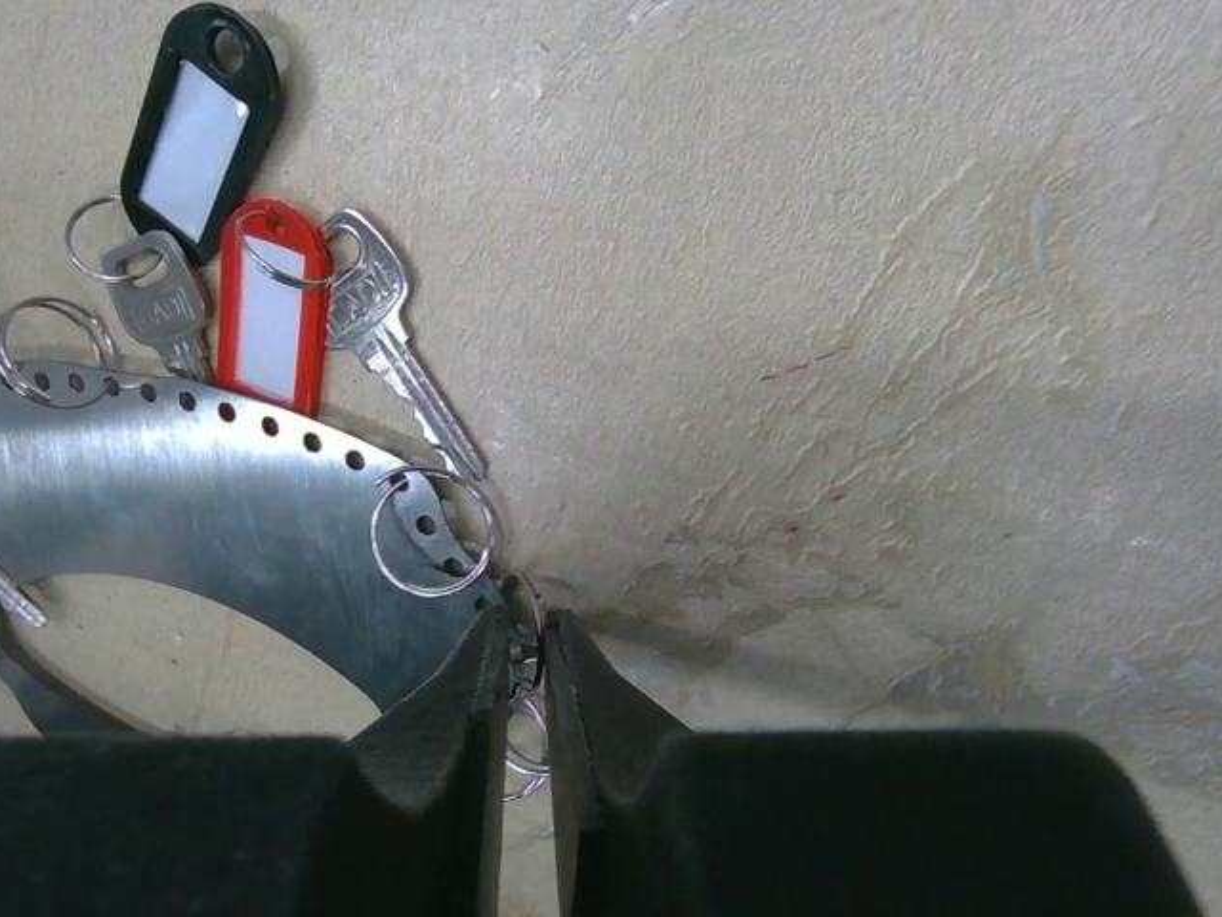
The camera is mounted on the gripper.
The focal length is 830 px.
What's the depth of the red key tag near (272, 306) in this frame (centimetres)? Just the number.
15.2
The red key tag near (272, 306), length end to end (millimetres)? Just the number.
38
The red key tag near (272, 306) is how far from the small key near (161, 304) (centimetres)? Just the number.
2.7
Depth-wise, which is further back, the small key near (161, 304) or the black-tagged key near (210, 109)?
small key
